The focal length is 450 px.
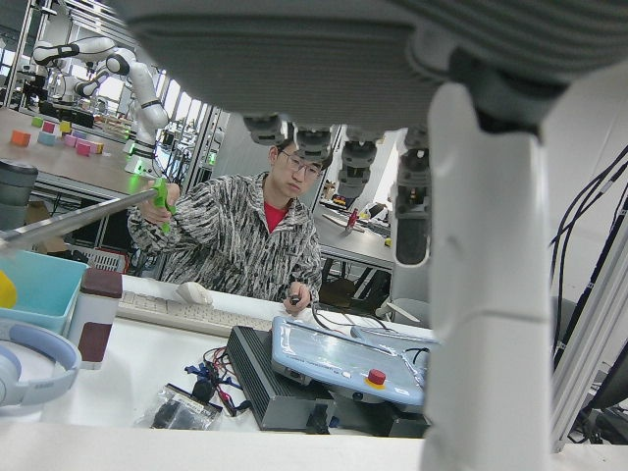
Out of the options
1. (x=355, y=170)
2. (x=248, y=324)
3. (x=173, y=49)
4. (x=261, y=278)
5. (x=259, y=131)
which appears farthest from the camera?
(x=261, y=278)

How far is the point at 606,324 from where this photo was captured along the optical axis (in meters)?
0.77

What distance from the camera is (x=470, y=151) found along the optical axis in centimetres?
8.9

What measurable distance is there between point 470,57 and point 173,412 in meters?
0.72

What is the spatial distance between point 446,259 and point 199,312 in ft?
3.25

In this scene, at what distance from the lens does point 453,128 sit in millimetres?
92

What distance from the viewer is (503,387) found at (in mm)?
85

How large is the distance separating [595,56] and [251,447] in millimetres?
539

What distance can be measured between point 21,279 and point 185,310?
1.094ft

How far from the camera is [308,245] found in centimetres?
145.8

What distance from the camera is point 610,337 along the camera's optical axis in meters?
0.78

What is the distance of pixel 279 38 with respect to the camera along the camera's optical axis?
3.69 inches

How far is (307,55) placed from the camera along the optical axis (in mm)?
97

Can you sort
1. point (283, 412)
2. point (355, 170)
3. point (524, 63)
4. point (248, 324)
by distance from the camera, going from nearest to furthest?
point (524, 63) → point (355, 170) → point (283, 412) → point (248, 324)

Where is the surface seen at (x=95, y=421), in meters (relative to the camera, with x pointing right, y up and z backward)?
(-0.308, -0.264, -0.635)

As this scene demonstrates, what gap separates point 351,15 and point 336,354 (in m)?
0.83

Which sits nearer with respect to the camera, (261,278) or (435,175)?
(435,175)

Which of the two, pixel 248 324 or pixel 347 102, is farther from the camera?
pixel 248 324

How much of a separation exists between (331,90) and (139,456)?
1.519 feet

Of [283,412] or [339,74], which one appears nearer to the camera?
[339,74]

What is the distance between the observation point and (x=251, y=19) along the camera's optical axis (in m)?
0.09

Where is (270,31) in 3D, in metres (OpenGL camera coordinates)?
(-0.009, 0.041, -0.093)

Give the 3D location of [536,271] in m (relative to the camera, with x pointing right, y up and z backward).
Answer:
(0.042, -0.007, -0.087)
